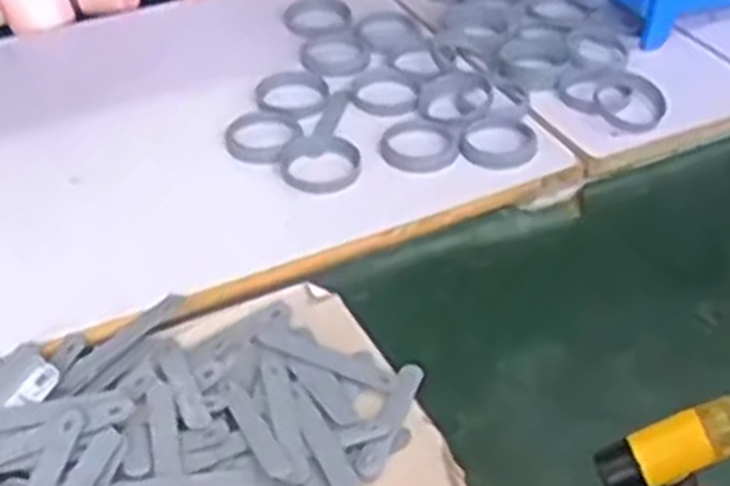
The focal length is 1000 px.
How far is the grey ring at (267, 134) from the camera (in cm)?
76.3
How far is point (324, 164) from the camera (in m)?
0.742
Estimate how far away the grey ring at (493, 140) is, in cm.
77.1
